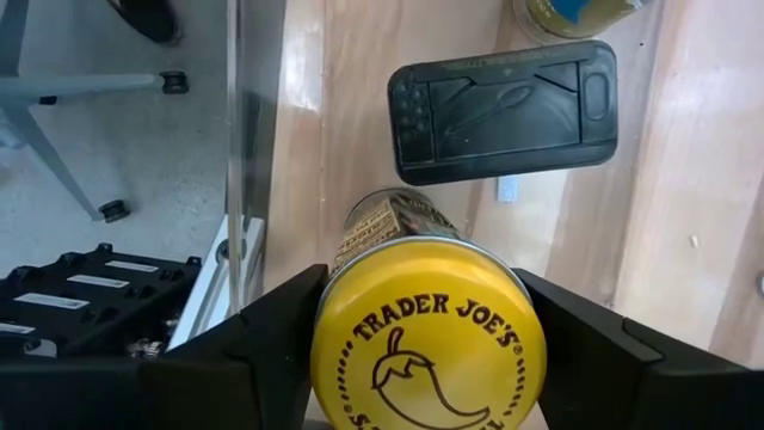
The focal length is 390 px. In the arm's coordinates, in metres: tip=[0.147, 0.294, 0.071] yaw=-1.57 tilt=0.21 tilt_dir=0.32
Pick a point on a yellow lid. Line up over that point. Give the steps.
Yellow lid: at (429, 348)
Where the gripper would land: (420, 283)
Gap right in the image ≈ 0.001 m
Gap up in the image ≈ 0.000 m
Image right, in the arm's axes = (cos(yaw), sin(yaw)) = (cos(-1.57), sin(-1.57)) = (0.001, -1.000)
Image up, in the arm's axes = (-sin(yaw), cos(yaw)) = (1.000, 0.001)
Move = gap right × image right + gap up × image up = 0.001 × (0.001, -1.000) + 0.000 × (1.000, 0.001) = (0.000, -0.001) m
Target = tip + move = (0.147, 0.294) + (0.000, -0.001) = (0.147, 0.293) m
Length of the move = √(0.000² + (-0.001)²) = 0.001 m
Lined up before the move (within 0.02 m)? 0.001 < 0.02, so yes
